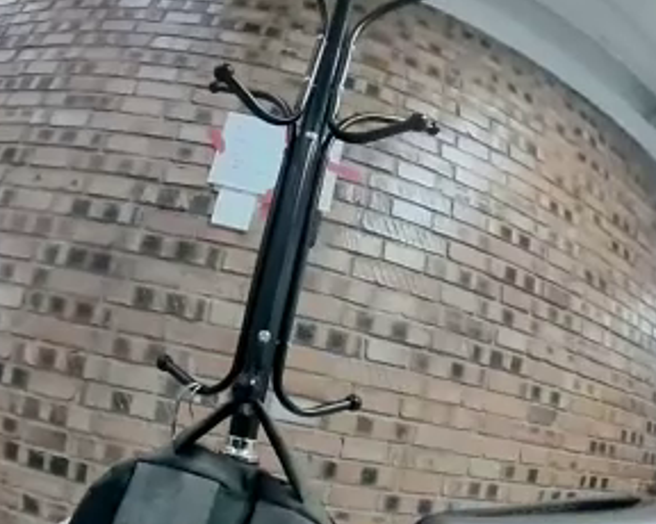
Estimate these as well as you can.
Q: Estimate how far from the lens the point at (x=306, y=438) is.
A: 68.9cm
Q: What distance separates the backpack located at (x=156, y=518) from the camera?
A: 17.7cm
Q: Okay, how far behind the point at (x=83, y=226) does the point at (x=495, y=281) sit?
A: 23.6cm
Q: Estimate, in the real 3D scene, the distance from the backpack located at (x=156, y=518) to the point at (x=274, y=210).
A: 34.0cm
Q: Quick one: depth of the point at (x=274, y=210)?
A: 41.4cm
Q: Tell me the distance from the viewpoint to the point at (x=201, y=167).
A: 82.1cm
